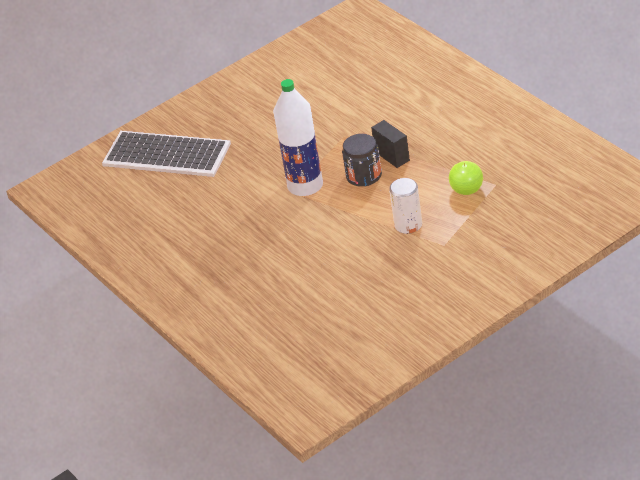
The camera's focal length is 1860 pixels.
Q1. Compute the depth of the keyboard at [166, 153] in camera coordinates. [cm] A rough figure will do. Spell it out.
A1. Four hundred sixty-eight centimetres.

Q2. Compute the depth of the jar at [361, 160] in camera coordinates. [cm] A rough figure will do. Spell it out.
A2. Four hundred forty-five centimetres.

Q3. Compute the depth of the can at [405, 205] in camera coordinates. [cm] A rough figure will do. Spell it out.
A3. Four hundred thirty centimetres.

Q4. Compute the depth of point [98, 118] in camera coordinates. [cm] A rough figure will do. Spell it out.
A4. Five hundred eighty-nine centimetres.

